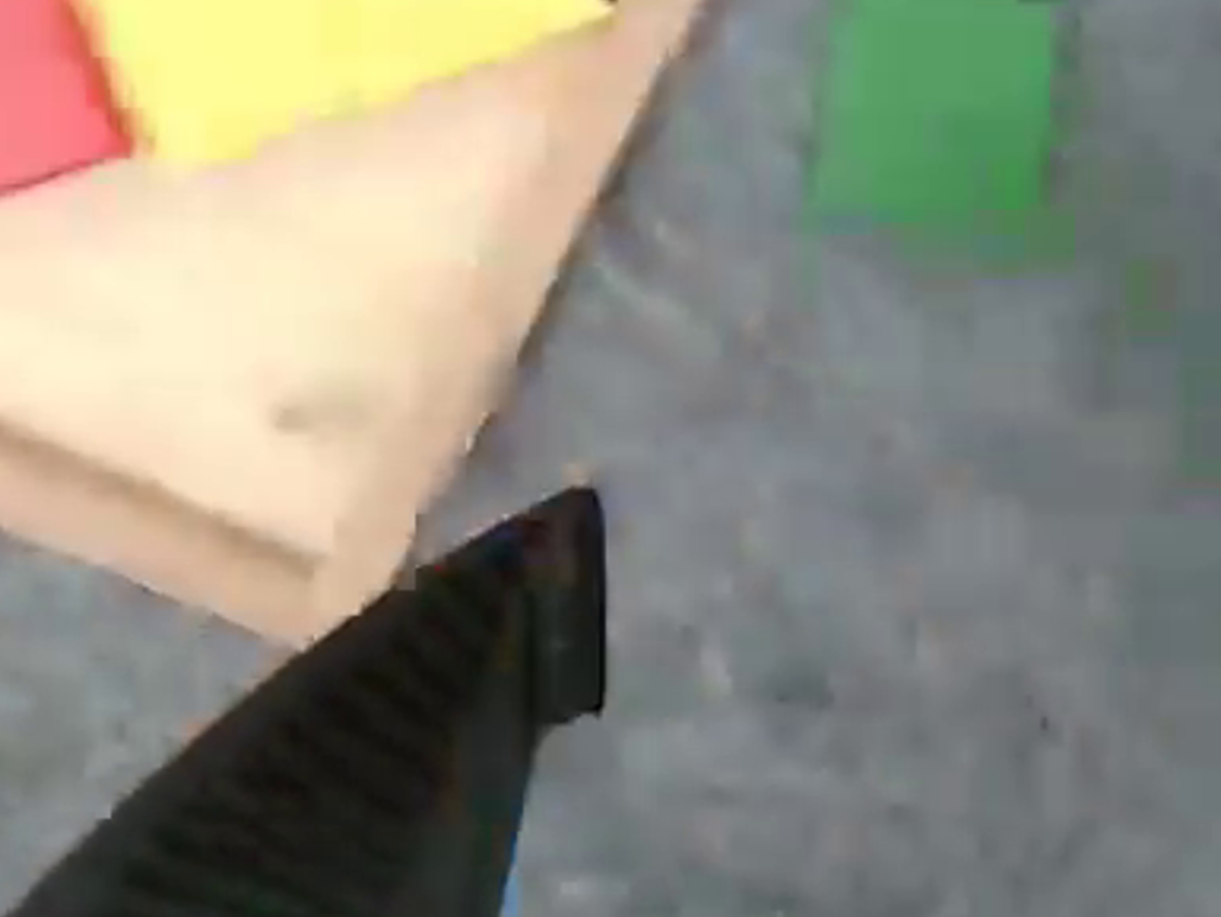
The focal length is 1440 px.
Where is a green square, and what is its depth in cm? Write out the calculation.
Location: (930, 106)
Edge pixels: (812, 109), (1055, 132)
Size in pixels = sqrt((1055 - 812)^2 + (132 - 109)^2) = 244 px
Real size ≈ 4.0 cm
Distance = focal length * real size / size in pixels = 1440 * 4.0 / 244 = 23.6 cm
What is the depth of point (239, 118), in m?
0.213
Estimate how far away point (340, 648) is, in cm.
10.7
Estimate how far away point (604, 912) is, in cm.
26.2
